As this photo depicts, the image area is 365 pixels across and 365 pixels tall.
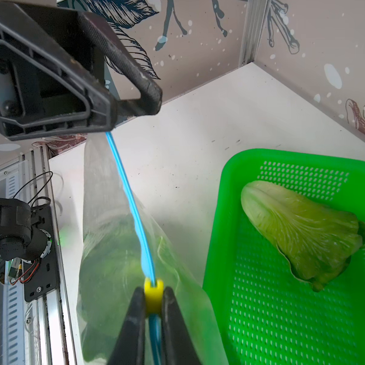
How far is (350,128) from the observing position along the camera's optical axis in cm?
56.9

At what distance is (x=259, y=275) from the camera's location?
39.0 centimetres

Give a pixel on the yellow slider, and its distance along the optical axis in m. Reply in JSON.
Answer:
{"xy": [153, 283], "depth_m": 0.089}

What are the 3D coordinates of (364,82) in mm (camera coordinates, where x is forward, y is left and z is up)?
(521, -396, 208)

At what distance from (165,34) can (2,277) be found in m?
0.697

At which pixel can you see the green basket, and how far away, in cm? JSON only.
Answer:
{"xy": [221, 252], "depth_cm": 34.2}

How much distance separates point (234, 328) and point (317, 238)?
7.26 inches

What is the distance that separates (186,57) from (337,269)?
608mm

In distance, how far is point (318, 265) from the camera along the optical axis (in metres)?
0.309

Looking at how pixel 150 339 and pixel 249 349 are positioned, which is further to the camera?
pixel 249 349

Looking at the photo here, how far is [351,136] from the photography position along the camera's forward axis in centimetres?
53.0

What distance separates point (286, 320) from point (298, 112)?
45.3 centimetres

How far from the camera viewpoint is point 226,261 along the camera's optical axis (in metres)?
0.374

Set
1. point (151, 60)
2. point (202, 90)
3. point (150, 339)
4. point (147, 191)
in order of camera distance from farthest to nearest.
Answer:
point (202, 90)
point (151, 60)
point (147, 191)
point (150, 339)

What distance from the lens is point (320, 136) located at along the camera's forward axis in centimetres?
53.5

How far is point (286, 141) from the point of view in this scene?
535 millimetres

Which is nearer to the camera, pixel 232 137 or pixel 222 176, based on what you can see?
pixel 222 176

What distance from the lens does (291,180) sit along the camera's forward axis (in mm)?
426

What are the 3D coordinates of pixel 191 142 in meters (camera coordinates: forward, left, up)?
(0.554, -0.020, 0.100)
